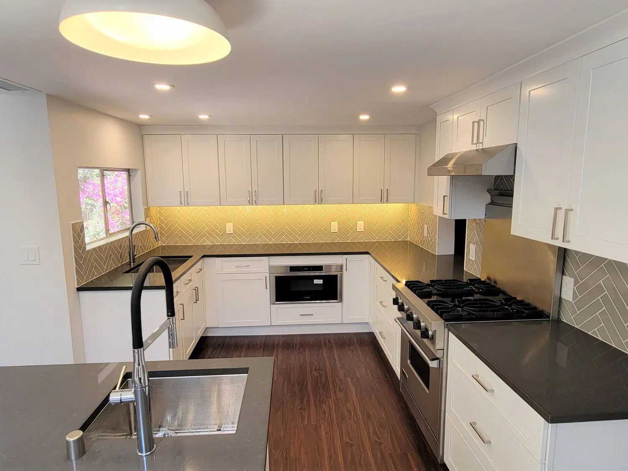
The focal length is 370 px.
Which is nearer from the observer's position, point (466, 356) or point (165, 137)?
point (466, 356)

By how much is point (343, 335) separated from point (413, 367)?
1.67 metres

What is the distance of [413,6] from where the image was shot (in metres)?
1.23

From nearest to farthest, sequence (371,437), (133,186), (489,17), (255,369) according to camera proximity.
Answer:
(489,17), (255,369), (371,437), (133,186)

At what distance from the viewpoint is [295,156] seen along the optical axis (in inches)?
161

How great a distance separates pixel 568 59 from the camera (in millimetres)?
1566

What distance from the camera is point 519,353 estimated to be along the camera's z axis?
1.67 m

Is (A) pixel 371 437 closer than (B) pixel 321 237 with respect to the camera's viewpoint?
Yes

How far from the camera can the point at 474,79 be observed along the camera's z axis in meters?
2.16

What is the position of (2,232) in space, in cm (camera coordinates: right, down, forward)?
(-211, -2, 253)

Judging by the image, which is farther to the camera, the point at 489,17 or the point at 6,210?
the point at 6,210

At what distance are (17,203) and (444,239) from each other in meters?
3.50

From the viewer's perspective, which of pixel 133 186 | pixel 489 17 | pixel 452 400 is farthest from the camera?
pixel 133 186

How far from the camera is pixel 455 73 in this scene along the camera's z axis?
2031 mm

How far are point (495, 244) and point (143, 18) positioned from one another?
2.45m

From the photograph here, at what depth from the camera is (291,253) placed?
3.91m

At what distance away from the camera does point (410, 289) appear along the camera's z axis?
259 cm

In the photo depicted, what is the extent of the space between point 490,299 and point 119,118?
3447mm

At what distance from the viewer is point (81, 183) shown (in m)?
2.97

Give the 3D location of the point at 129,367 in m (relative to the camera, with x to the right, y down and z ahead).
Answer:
(-0.78, 0.56, 1.57)

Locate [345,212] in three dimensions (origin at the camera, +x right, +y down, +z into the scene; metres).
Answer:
(0.37, -0.27, 4.46)

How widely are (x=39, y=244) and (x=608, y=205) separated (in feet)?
10.5

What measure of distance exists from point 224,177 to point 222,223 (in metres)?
0.61
